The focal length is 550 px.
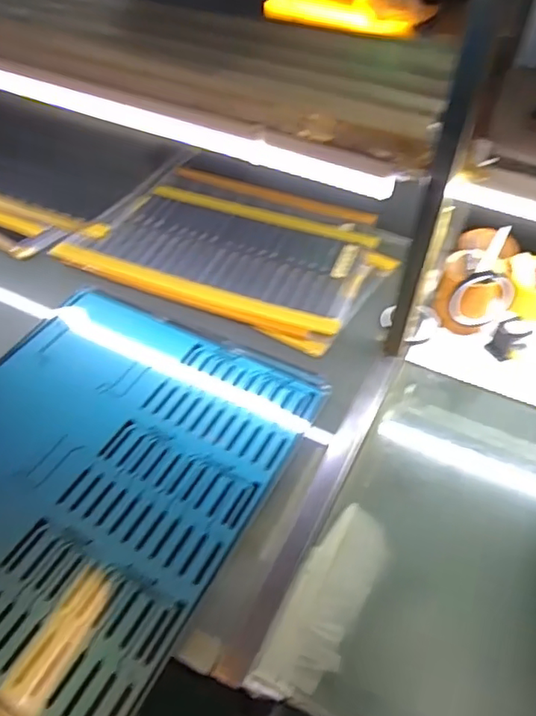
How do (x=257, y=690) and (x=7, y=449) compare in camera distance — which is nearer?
(x=257, y=690)

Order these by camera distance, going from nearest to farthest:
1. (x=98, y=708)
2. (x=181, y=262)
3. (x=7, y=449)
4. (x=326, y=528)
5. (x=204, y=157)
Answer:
(x=98, y=708), (x=326, y=528), (x=7, y=449), (x=181, y=262), (x=204, y=157)

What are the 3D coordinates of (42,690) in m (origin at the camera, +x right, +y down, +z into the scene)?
(-0.214, 0.317, 0.519)

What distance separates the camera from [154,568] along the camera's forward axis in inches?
23.58

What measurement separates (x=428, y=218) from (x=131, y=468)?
0.473 metres

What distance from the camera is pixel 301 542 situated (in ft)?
2.055

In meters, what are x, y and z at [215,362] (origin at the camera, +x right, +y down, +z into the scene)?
(-0.079, 0.007, 0.813)

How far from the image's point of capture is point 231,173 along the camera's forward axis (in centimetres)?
112.2

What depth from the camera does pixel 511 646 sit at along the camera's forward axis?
0.784m

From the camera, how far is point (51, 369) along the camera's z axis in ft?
2.611

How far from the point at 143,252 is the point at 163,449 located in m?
0.431

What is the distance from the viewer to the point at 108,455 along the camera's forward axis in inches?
27.38

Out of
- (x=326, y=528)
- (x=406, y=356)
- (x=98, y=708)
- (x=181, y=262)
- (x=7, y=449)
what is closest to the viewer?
(x=98, y=708)

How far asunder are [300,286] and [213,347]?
0.202m

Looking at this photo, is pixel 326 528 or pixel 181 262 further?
pixel 181 262

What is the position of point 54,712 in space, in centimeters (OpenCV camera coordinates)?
(-19.9, 32.9, 50.7)

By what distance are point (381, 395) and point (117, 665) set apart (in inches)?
18.25

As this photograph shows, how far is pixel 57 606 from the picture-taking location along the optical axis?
0.573 metres

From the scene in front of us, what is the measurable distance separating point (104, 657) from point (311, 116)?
0.636m

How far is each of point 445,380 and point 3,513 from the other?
0.624m

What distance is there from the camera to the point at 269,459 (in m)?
0.693

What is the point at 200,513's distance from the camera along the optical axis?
0.644 meters

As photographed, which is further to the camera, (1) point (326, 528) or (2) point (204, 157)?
(2) point (204, 157)
